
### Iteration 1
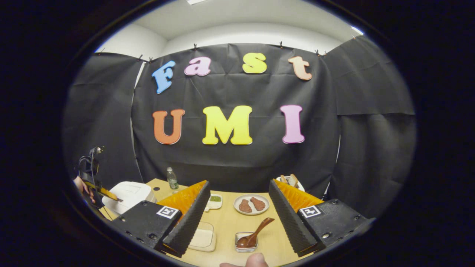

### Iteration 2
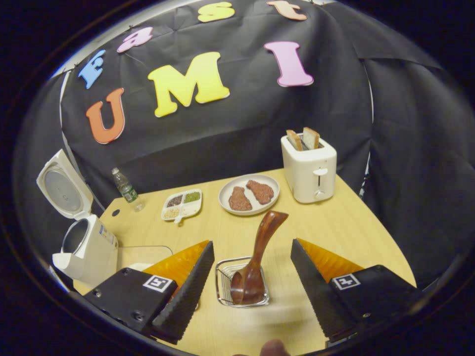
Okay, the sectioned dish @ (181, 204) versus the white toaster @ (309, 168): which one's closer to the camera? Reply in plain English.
Going with the white toaster.

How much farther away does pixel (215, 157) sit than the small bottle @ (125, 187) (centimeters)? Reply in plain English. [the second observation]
It's 19.5 cm farther away.

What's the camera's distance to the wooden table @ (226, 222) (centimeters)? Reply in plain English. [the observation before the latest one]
It's 42.7 cm away.

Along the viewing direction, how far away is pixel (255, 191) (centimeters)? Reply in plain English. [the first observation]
Around 82.9 cm.

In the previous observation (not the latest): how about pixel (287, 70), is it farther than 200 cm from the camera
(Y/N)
N.

